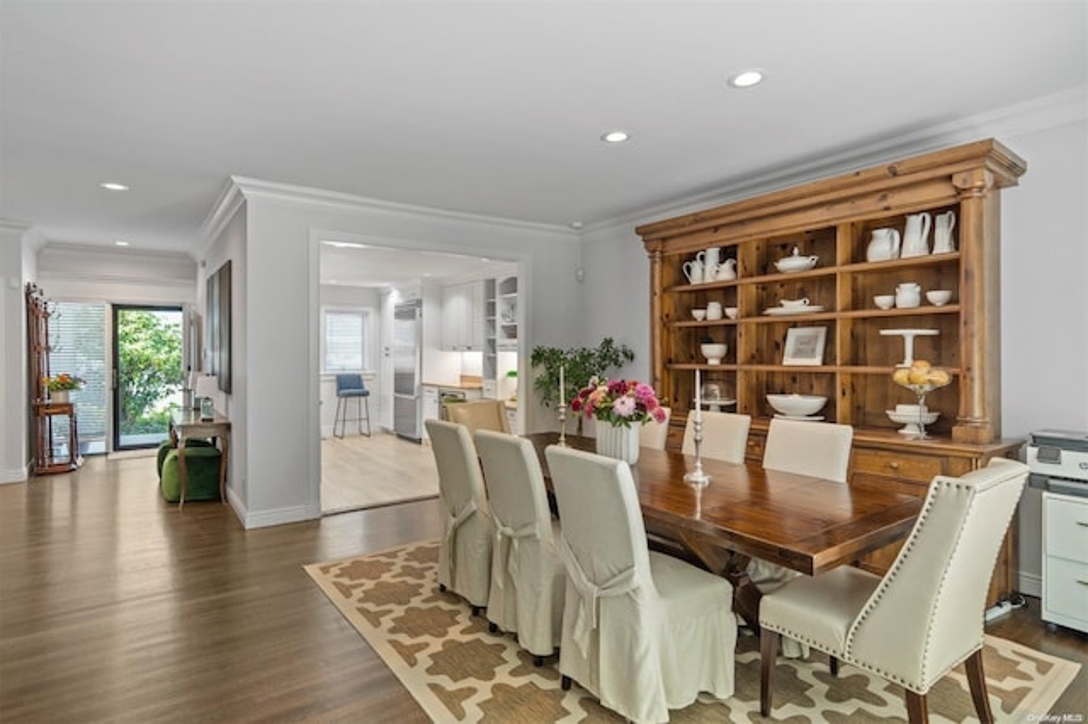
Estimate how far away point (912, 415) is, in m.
3.508
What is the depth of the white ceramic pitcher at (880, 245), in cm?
364.1
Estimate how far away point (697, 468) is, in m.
2.725
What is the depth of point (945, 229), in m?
3.375
